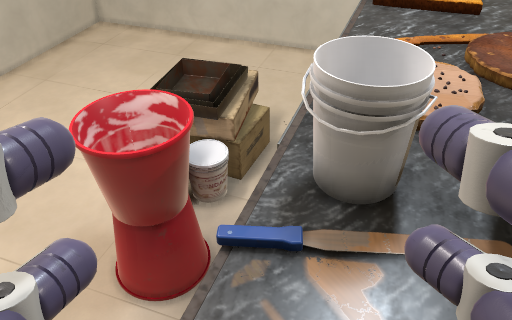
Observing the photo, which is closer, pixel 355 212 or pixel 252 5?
pixel 355 212

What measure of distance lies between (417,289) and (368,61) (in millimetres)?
252

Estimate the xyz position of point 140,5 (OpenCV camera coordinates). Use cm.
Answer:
(-87.8, -117.4, 335.7)

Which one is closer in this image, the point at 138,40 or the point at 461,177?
the point at 461,177

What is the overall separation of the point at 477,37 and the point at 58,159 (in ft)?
2.75

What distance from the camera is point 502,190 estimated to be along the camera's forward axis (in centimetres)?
13.7

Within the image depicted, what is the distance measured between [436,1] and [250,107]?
1171 millimetres

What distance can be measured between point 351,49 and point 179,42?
9.455 feet

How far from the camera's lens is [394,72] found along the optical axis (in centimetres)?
49.8

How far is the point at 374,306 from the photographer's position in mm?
394

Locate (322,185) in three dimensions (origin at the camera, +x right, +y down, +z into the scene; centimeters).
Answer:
(7.7, 2.9, 51.0)

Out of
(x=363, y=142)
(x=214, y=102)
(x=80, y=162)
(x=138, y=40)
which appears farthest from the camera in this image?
(x=138, y=40)

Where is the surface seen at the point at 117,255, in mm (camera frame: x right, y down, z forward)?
(-462, 319, 1474)

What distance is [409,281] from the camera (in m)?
0.41

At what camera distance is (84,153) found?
1.16 meters

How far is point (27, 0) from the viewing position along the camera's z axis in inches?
113.88

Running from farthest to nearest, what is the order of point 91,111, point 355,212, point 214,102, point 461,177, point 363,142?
point 214,102 → point 91,111 → point 355,212 → point 363,142 → point 461,177

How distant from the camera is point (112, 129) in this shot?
1.38m

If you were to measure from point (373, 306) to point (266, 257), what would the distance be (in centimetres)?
11.0

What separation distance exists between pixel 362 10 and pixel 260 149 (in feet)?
3.77

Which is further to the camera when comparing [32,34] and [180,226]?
[32,34]

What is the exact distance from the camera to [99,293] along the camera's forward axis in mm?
1502

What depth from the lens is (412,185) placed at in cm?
52.3
